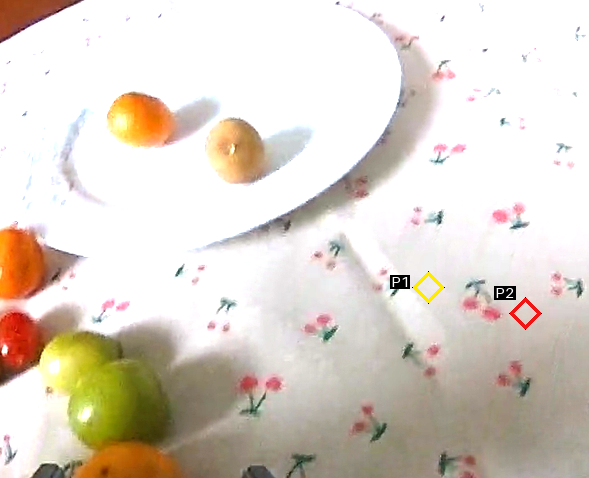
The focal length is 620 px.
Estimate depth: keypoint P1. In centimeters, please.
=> About 21.5 cm
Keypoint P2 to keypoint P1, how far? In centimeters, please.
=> About 3.5 cm
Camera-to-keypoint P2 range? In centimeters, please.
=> About 19.9 cm
